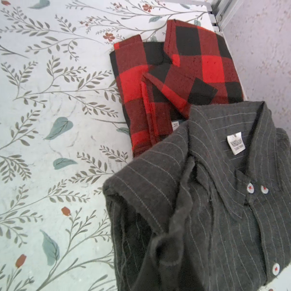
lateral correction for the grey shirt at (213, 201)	4cm to the right
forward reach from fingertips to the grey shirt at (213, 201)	4cm
